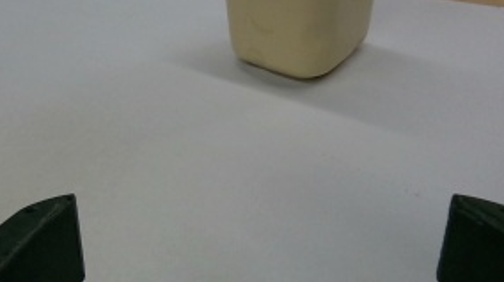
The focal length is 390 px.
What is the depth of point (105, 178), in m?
0.215
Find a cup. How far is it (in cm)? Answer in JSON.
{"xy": [299, 18], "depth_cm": 22.6}
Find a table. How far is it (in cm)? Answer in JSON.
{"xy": [116, 148], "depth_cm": 23.4}
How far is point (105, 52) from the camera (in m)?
0.329
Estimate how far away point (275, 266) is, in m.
0.165
